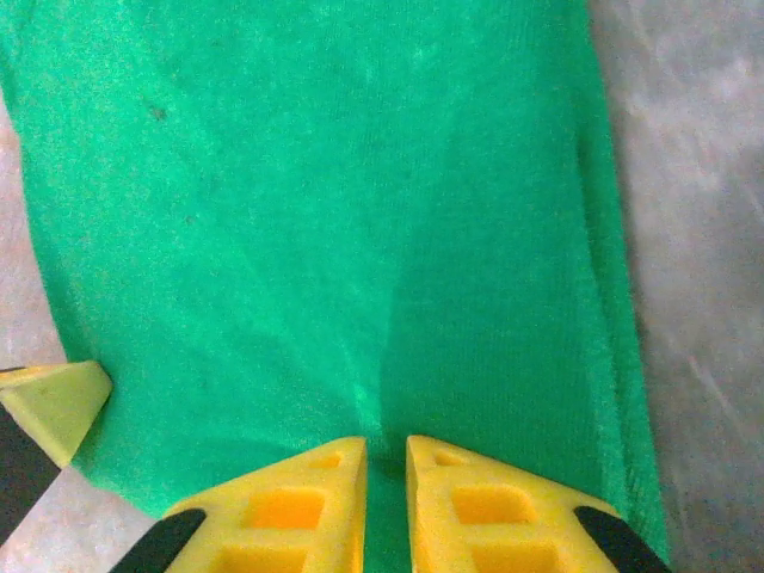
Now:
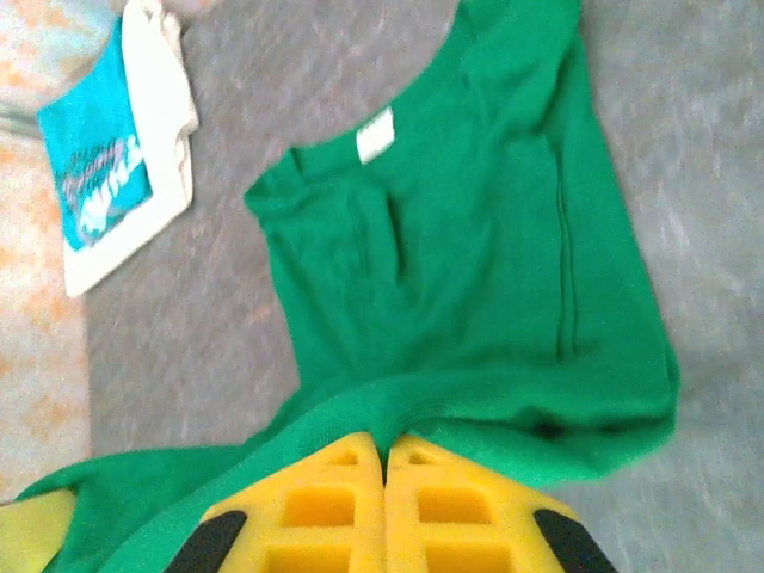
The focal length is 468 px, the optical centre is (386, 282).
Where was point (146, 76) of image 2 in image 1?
out of view
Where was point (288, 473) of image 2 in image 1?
on the gripper
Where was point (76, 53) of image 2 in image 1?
out of view
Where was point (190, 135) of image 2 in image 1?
out of view
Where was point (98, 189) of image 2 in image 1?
out of view
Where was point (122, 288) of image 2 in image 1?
out of view
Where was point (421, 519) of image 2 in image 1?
on the gripper
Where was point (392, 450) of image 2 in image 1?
on the gripper
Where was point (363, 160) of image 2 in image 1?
out of view
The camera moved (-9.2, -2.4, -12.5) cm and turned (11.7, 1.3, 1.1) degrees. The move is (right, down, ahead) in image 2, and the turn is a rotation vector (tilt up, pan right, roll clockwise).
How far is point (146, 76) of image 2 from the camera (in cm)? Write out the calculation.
Same point in image 1: out of view, so can't triangulate
Depth by eye: about 46.9 cm
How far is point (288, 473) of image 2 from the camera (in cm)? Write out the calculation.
Same point in image 1: it moves with the camera, so can't triangulate
Depth by eye: about 7.4 cm
